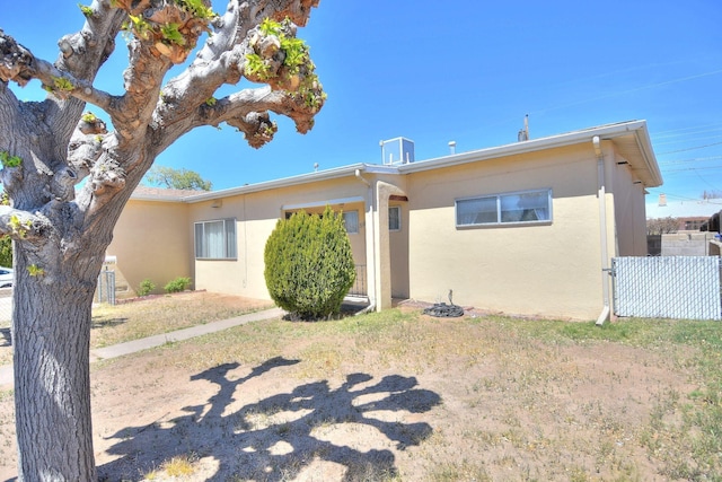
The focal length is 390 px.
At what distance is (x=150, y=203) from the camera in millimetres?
13180

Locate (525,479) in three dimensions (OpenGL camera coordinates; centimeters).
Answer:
(114, -166, -271)

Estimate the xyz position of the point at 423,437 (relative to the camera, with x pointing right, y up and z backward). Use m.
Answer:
(0.54, -1.68, -3.33)

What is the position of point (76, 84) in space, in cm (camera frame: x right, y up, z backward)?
(-152, 84, -208)

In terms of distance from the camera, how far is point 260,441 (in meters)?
3.37

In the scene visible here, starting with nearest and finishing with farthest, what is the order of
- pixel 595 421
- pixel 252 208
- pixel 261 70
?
pixel 261 70, pixel 595 421, pixel 252 208

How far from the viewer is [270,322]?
8.27m

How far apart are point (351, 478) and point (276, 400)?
65.3 inches

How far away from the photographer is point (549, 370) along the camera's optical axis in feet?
15.6

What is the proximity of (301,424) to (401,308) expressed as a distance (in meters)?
5.62

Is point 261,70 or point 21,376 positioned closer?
point 261,70

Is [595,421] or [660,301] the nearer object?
[595,421]

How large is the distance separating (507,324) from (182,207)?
1177cm

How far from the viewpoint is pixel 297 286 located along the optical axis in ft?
26.5

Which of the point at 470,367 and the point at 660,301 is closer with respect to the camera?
the point at 470,367

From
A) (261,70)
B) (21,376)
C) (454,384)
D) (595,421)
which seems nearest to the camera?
(261,70)

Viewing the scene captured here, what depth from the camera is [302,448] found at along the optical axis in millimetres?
3219

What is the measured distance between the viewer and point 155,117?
260cm

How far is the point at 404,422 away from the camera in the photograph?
11.9ft

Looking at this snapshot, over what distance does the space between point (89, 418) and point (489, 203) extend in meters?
7.61

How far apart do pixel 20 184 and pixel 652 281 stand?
890cm

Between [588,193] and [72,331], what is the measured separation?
7828mm

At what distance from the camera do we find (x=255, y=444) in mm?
3332
